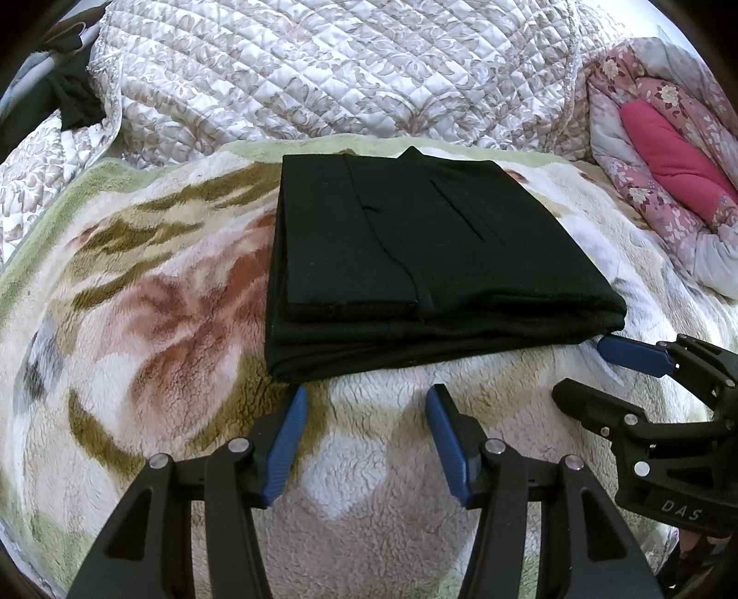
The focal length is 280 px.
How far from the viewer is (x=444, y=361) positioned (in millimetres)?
127

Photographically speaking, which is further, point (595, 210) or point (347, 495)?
point (595, 210)

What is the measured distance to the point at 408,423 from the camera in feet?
0.367

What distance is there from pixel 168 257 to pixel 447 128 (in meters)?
0.408

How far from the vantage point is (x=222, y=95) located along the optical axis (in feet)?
0.874

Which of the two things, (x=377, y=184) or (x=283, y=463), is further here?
(x=377, y=184)

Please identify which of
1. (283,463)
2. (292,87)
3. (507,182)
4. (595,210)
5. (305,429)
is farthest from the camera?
(292,87)

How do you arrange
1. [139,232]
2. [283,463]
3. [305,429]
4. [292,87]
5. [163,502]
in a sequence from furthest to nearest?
[292,87] > [139,232] > [305,429] > [283,463] > [163,502]

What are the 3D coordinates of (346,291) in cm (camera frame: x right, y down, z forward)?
(-0.7, -1.0, 10.7)

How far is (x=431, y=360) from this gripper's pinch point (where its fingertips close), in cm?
3.4

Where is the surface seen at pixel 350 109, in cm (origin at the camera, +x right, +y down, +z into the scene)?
(-1.9, -28.5, 31.4)

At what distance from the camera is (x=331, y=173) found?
182 mm

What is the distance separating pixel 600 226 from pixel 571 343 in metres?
0.219

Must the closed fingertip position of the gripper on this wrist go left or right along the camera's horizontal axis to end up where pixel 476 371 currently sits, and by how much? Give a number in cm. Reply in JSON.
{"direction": "right", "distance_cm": 5.3}

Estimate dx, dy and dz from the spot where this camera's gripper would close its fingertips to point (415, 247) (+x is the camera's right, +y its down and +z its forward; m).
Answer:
(0.026, -0.069, 0.006)

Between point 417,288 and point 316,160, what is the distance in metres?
0.149

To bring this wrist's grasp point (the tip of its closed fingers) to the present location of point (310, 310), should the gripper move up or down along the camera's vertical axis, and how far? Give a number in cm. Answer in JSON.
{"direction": "up", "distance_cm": 3.7}

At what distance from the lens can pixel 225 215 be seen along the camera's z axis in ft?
0.728

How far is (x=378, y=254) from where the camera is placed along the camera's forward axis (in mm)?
128

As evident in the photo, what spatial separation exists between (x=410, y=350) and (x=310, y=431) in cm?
5.4

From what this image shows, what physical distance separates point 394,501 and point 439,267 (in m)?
0.101

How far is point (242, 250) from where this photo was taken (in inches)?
7.23

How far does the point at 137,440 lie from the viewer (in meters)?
0.101

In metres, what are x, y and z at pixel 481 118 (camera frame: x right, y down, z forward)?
(0.185, -0.314, 0.339)

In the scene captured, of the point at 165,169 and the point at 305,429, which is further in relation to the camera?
the point at 165,169

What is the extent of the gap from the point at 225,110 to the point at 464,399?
43.5cm

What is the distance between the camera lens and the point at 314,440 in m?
0.107
